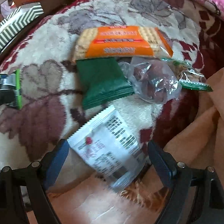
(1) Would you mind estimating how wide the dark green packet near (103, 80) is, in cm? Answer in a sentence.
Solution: The dark green packet near (103, 80) has a width of 5 centimeters.
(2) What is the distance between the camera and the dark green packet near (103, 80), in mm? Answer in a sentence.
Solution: The distance from the camera to the dark green packet near (103, 80) is 117 millimeters.
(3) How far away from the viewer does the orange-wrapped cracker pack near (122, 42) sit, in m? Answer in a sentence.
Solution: Looking through the camera, the orange-wrapped cracker pack near (122, 42) is about 0.12 meters away.
